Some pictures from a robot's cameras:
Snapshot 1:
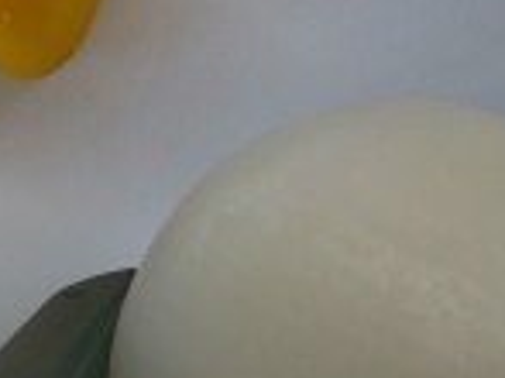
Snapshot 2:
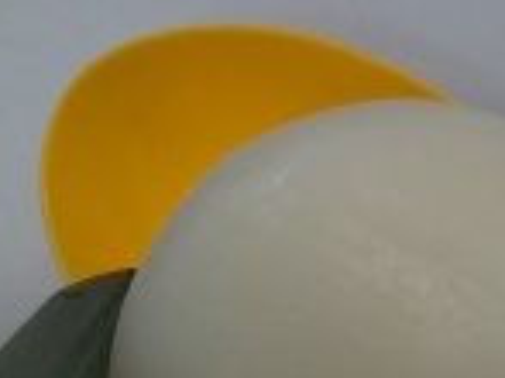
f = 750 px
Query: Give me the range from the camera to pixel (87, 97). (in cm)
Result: 15.8 cm
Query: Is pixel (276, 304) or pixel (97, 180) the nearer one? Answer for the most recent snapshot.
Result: Pixel (276, 304)
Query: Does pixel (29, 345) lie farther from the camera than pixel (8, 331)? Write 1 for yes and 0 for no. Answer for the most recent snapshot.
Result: 0
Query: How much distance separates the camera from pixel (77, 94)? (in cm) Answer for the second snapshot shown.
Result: 15.8 cm
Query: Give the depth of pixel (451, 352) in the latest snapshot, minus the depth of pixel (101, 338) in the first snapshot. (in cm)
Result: -2.0 cm
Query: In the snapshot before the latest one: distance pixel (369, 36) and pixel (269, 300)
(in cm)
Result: 12.8 cm
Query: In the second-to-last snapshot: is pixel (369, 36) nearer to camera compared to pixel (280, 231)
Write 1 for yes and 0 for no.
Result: 0
